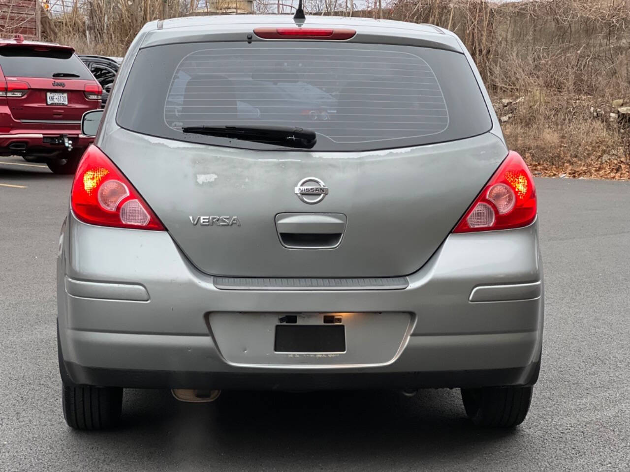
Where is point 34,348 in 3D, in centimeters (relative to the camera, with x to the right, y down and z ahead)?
(-158, 63, 534)

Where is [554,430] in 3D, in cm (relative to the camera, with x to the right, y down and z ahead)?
(103, 84, 409)

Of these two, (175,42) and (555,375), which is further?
(555,375)

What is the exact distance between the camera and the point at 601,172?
18203mm

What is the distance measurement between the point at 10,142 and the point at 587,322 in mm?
9995

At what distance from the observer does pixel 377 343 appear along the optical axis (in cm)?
334

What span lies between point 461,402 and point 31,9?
30.2 meters

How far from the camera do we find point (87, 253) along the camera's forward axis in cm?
338

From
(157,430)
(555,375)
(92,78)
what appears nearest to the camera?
(157,430)

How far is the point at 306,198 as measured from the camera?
3330mm

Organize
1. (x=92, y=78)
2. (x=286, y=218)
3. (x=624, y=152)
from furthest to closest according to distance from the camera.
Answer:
(x=624, y=152), (x=92, y=78), (x=286, y=218)

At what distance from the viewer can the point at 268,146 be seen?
3.43 m

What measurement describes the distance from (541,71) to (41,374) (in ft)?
65.8

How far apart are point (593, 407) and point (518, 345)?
47.0 inches

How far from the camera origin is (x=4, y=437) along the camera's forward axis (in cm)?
392

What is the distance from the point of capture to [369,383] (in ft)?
11.1

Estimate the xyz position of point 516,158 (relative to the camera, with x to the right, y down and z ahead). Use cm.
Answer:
(77, -30, 362)

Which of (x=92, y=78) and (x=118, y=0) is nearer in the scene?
(x=92, y=78)

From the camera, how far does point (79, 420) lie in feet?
12.8

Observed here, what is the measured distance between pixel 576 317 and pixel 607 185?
33.2 feet

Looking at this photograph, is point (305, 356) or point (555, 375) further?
point (555, 375)

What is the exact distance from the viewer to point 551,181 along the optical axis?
16672 mm

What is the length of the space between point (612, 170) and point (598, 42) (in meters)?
6.33
